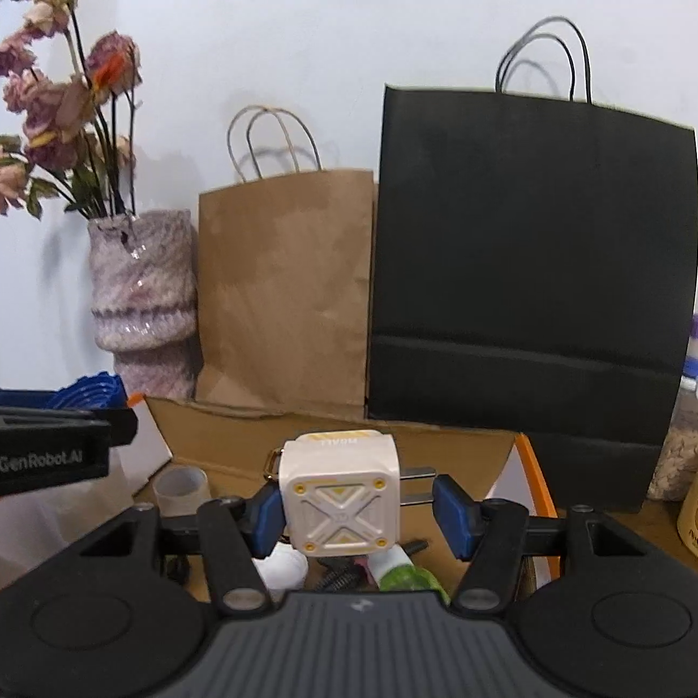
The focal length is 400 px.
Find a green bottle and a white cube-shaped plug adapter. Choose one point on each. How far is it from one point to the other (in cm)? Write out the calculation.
Green bottle: pixel (408, 576), depth ≈ 18.3 cm
White cube-shaped plug adapter: pixel (339, 496), depth ≈ 12.4 cm
Gap in the image plane ≈ 6.7 cm
Depth gap = 18.3 - 12.4 = 5.9 cm
Total distance = √(gap in the image plane² + depth gap²) = √(6.7² + 5.9²) = 8.9 cm
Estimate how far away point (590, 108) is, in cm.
20.0
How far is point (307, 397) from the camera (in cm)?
37.1
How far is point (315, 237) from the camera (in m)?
0.339
